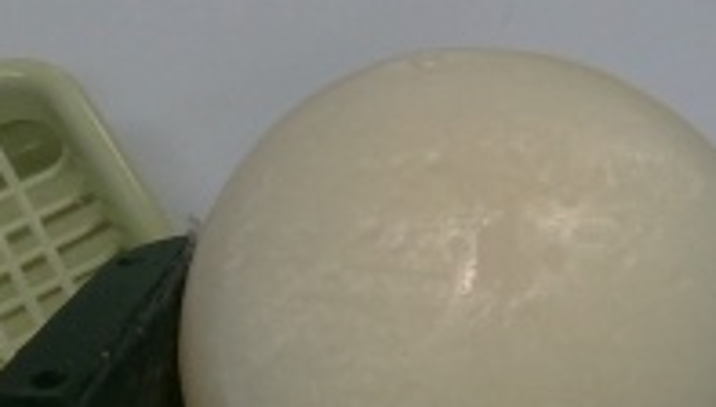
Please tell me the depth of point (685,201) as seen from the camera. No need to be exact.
8 cm
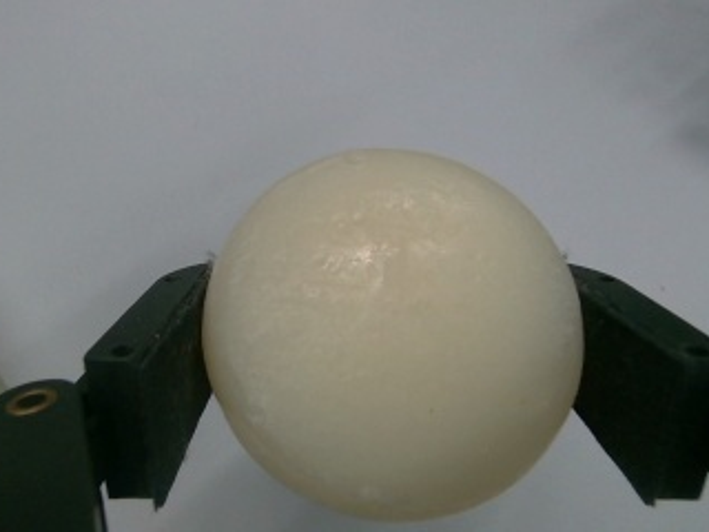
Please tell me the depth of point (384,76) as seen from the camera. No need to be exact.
26 cm
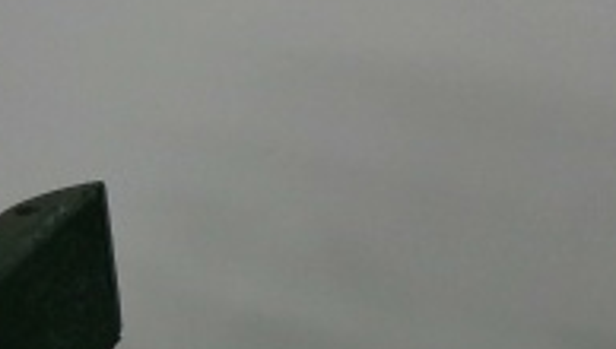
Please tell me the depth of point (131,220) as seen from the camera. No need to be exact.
14 cm
